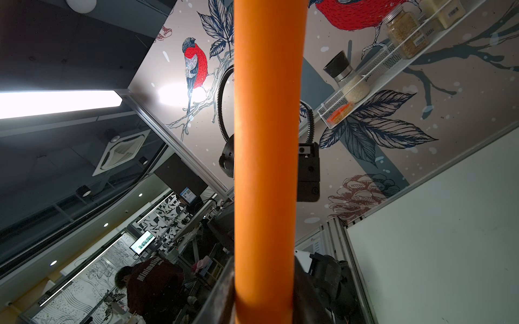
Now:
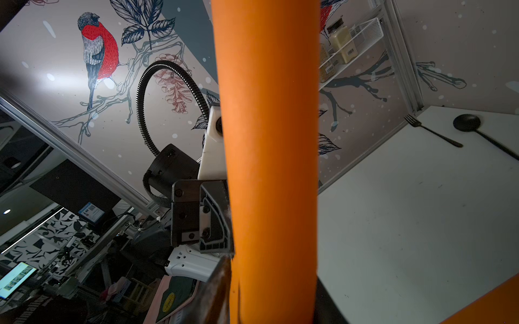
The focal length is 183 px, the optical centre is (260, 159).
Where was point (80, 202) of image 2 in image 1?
[181, 186]
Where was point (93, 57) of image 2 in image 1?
[191, 71]
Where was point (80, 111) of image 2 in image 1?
[182, 115]
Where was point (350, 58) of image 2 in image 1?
[452, 21]
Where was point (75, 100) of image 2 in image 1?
[179, 107]
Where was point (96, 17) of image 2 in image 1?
[193, 40]
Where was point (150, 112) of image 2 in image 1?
[227, 112]
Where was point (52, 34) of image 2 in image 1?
[167, 60]
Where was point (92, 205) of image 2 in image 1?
[189, 190]
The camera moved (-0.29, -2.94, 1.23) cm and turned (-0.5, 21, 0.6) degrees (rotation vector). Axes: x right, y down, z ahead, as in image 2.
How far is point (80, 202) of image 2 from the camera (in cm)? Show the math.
Match in image 1: (181, 186)
Lens distortion: small
Without the rotation = (181, 186) rotated by (0.5, -21, -0.6) degrees = (82, 193)
Shift in y = 193 - 202 = -9 px, too small to triangulate
Estimated depth ≈ 69.9 cm
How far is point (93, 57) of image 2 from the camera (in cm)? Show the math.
Match in image 1: (191, 71)
Lens distortion: small, but non-square pixels can throw off triangulation
Estimated depth ≈ 52.5 cm
